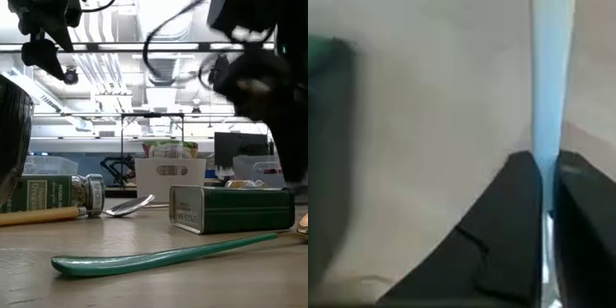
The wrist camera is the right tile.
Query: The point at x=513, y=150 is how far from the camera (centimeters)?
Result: 14.5 cm.
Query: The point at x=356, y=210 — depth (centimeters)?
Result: 16.5 cm.
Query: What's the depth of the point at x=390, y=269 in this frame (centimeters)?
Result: 17.1 cm.
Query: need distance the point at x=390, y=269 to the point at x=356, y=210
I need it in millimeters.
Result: 20 mm.
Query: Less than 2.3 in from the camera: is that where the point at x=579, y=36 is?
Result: Nope.
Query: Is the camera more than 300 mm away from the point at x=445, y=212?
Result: Nope.
